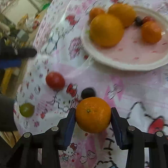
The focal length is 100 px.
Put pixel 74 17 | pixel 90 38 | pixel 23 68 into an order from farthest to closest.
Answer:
pixel 23 68
pixel 74 17
pixel 90 38

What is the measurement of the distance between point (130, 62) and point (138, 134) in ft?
0.376

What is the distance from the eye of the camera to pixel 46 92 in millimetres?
183

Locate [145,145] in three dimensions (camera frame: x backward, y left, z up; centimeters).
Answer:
(-5.6, -4.9, -5.1)

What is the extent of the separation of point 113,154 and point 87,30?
9.03 inches

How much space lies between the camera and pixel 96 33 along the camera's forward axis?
5.82 inches

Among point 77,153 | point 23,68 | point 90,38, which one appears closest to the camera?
point 77,153

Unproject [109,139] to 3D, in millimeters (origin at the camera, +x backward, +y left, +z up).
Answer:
(-118, -35, -79)

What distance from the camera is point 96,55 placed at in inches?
5.86

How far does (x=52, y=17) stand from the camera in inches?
11.76

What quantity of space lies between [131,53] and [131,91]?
0.072 metres

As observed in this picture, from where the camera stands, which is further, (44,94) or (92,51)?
(44,94)

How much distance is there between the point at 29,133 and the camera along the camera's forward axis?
68 mm

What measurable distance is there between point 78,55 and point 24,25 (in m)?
1.926

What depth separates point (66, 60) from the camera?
190mm

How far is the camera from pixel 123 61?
0.146 metres

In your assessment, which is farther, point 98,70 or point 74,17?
point 74,17

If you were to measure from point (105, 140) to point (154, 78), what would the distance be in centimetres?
11.8

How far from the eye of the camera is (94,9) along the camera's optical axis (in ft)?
0.537

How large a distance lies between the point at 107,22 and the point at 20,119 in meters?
0.265

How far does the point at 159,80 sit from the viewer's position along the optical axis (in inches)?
4.51

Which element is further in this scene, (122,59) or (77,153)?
(122,59)

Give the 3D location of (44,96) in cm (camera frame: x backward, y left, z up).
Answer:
(-18.2, 7.9, -2.4)
